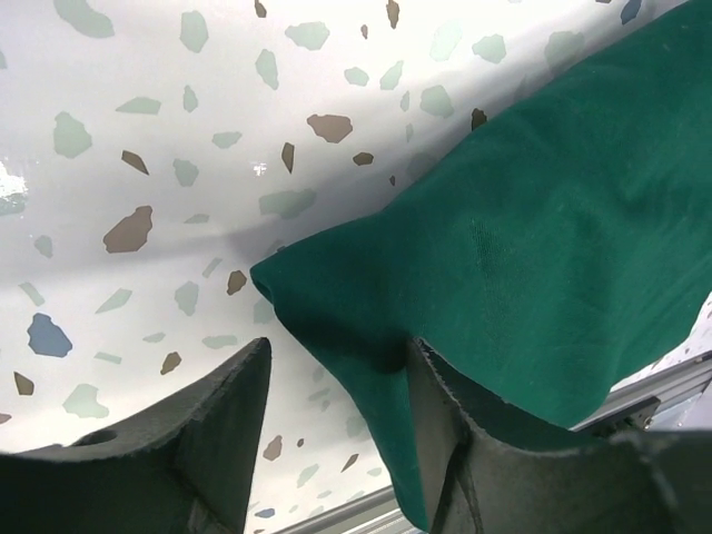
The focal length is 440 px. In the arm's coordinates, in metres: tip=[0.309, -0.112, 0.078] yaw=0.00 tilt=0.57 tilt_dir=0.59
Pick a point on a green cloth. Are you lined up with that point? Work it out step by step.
Green cloth: pixel (547, 256)
Spot straight below the gripper: (339, 342)
Offset right in the image ≈ 0.095 m
Offset up in the image ≈ 0.011 m
Image right, in the arm's axes = (cos(yaw), sin(yaw)) = (cos(0.00), sin(0.00)) = (1.000, 0.000)
Image up, in the arm's axes = (-sin(yaw), cos(yaw)) = (0.000, 1.000)
Move = offset right × image right + offset up × image up = 0.095 × (1.000, 0.000) + 0.011 × (0.000, 1.000) = (0.095, 0.011) m
Target = tip + move = (0.309, -0.112) + (0.095, 0.011) = (0.404, -0.101) m
Distance to move = √(0.095² + 0.011²) = 0.096 m
Lined up (within 0.02 m)? 0.096 ≥ 0.02, so no
